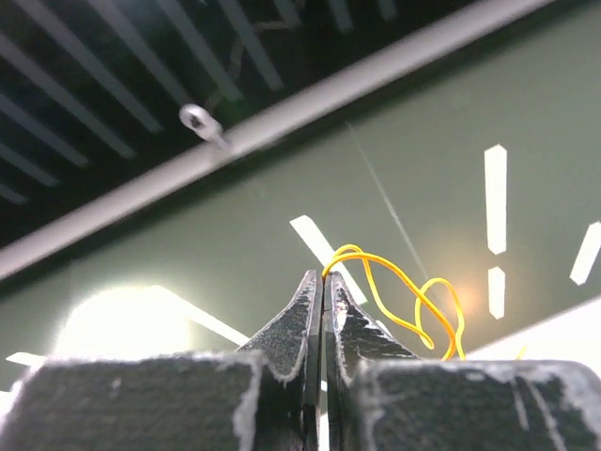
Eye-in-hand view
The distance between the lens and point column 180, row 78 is 177 centimetres.
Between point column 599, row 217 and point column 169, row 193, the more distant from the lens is point column 169, row 193.
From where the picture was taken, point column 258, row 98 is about 193 centimetres away.
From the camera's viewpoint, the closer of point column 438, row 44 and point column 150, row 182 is point column 438, row 44.
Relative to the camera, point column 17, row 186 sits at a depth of 194 centimetres.
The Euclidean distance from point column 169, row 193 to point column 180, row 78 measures 50 centimetres.
